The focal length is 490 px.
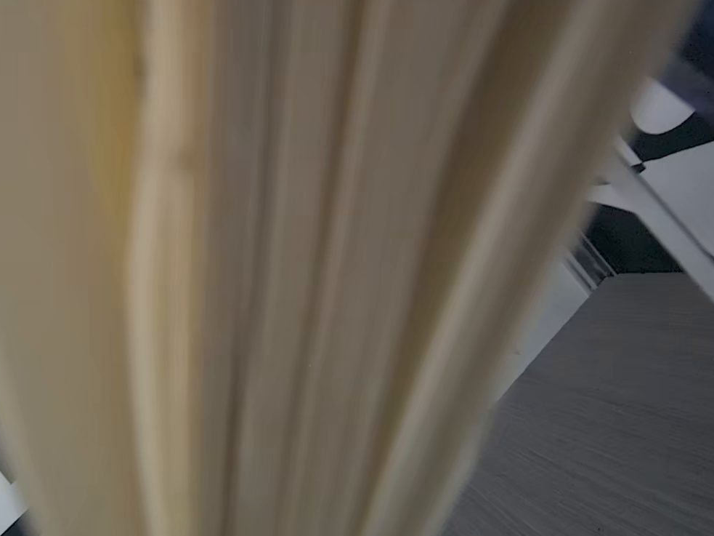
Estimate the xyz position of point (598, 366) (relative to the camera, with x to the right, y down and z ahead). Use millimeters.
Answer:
(243, 95, 598)

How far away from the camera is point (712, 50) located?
0.563 ft

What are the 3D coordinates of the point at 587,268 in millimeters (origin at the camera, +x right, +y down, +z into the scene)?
(299, -2, 758)

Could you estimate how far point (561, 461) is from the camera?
20.70 inches

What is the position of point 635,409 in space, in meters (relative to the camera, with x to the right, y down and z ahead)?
(0.239, 0.117, 0.520)

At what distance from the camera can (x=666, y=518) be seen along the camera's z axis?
1.393ft

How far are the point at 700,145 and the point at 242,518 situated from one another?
0.590m

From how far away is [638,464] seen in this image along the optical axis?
18.70 inches

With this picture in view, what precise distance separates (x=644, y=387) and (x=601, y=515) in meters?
0.131

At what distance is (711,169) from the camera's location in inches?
21.92

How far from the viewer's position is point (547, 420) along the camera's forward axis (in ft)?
1.904

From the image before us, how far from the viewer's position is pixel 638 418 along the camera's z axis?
510mm

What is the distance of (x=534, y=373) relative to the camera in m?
0.656

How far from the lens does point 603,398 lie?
0.554 m
